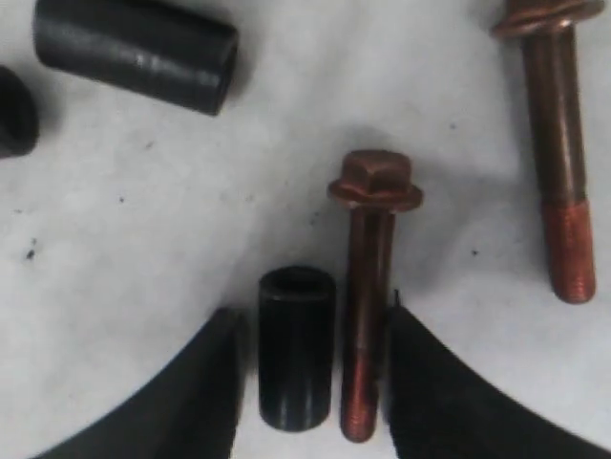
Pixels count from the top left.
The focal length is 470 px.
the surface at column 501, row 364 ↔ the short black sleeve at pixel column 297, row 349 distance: 6.2 centimeters.
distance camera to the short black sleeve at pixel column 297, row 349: 10.5 centimeters.
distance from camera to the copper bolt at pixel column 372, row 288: 10.9 centimeters.
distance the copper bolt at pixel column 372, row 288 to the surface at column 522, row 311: 4.7 centimeters.
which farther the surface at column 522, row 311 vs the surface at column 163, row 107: The surface at column 522, row 311.
